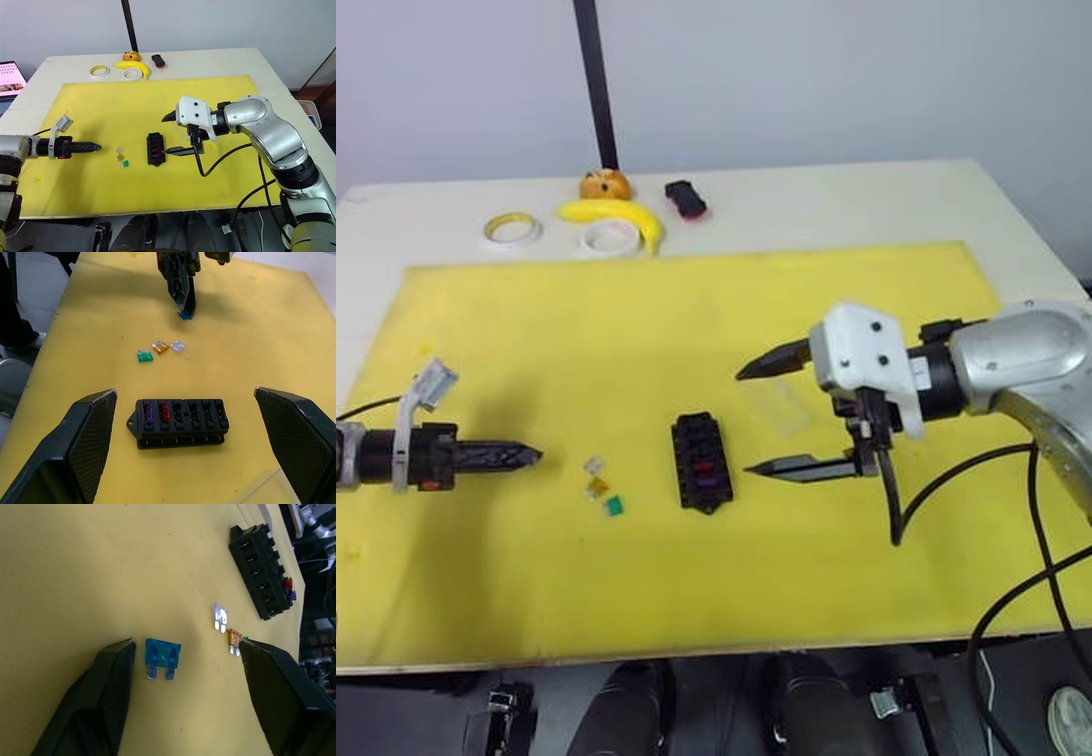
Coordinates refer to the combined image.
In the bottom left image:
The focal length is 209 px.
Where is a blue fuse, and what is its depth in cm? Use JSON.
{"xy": [162, 658], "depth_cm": 9.8}
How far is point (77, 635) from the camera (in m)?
0.078
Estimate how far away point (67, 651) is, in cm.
7.5
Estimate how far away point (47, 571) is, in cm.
7.5
